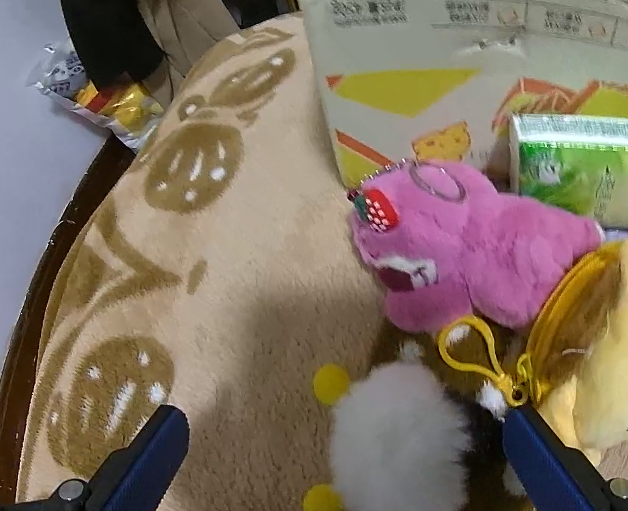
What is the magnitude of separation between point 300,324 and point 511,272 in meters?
0.10

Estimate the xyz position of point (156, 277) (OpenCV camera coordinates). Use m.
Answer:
(-0.101, 0.012, 0.226)

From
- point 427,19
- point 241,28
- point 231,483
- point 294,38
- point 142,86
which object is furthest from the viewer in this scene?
point 241,28

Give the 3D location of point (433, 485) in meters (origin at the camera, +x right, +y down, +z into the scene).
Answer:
(0.036, 0.071, 0.096)

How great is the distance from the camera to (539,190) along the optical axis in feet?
0.46

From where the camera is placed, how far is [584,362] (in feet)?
0.33

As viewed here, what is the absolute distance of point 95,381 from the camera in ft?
0.65

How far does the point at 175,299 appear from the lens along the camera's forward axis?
21.2cm

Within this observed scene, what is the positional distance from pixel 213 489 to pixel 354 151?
0.560ft

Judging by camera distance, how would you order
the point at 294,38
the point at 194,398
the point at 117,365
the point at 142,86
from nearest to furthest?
the point at 194,398, the point at 117,365, the point at 294,38, the point at 142,86

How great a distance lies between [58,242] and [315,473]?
1063 millimetres

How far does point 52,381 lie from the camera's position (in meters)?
0.21

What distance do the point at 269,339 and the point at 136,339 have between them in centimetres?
9.3

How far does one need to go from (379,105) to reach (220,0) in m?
0.90

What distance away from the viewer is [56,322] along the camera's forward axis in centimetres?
24.0

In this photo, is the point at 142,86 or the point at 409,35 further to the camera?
the point at 142,86

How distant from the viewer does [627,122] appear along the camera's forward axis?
115mm

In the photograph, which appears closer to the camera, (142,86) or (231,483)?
(231,483)

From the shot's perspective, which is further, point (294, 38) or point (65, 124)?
point (65, 124)

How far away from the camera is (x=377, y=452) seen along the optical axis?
0.10m

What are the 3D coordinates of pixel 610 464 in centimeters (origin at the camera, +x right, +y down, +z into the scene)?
(12.9, 8.8, 10.6)

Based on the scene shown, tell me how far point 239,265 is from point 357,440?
124 mm

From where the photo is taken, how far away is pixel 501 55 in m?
0.12
